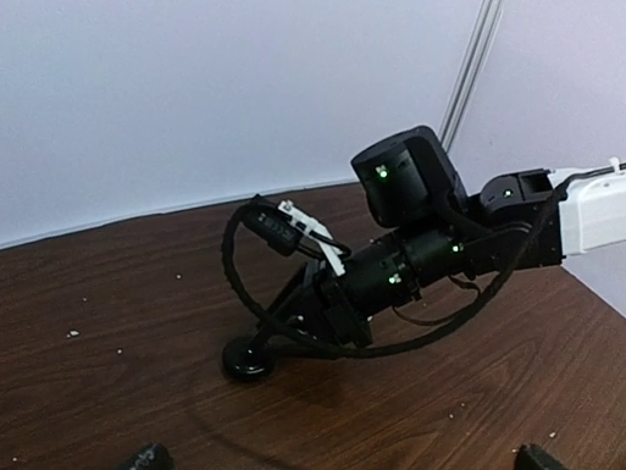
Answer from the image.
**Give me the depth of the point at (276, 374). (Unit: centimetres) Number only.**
36.8

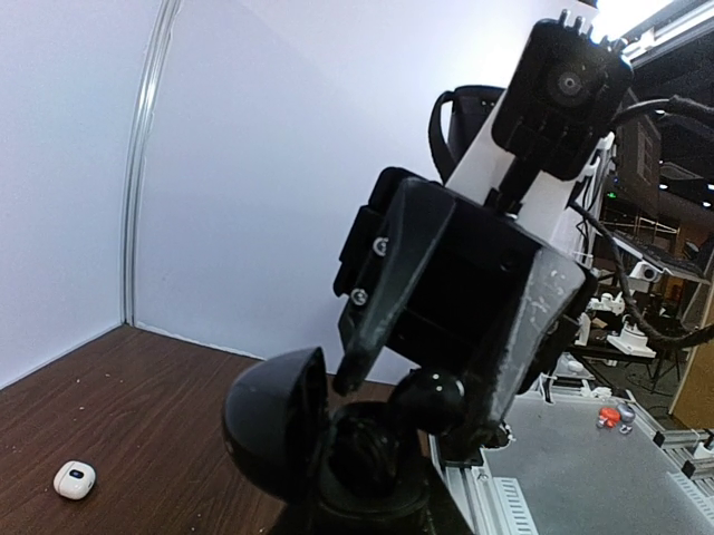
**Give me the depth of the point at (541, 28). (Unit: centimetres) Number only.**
9.0

